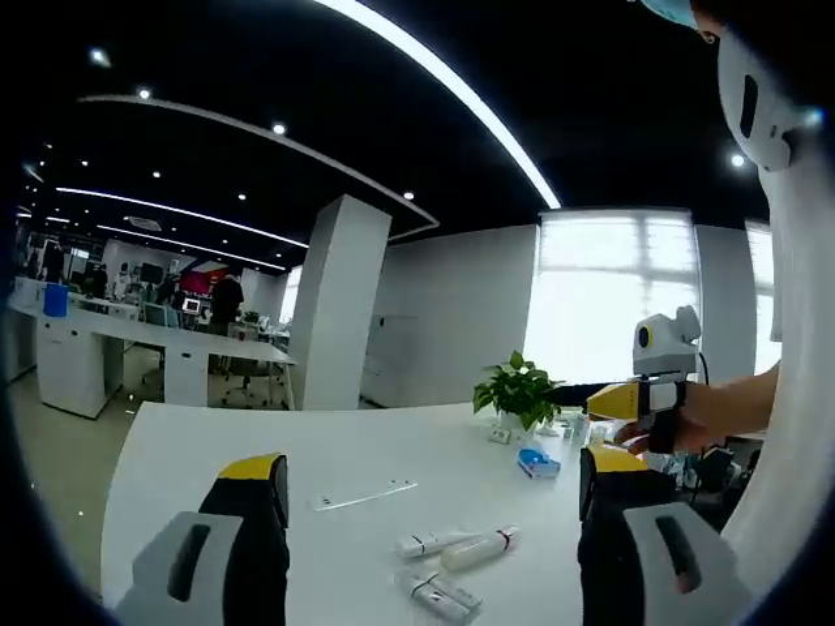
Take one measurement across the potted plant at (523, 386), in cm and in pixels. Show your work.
True size ≈ 28.4 cm
Edges: (503, 424), (535, 365)
Size in the image = √((535 − 503)² + (424 − 365)²) = 67 px
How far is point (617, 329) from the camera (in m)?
2.023
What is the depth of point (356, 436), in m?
0.882
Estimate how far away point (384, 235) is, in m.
3.039
